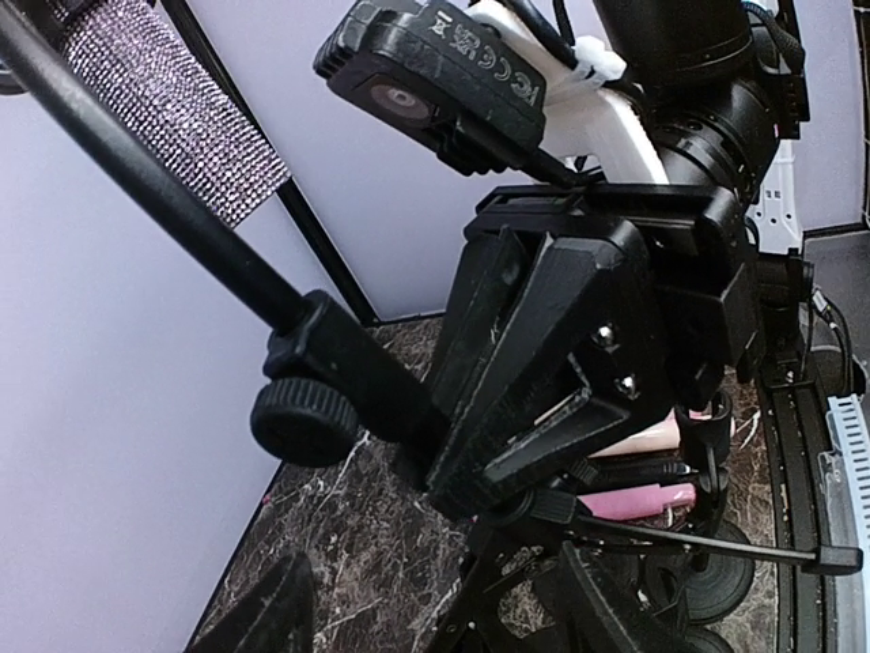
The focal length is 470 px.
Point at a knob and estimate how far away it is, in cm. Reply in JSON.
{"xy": [303, 421], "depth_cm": 8.4}
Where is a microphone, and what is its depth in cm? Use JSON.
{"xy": [116, 44], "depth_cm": 10.5}
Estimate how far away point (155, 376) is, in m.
0.596
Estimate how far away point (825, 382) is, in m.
0.405
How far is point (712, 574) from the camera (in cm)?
32.5
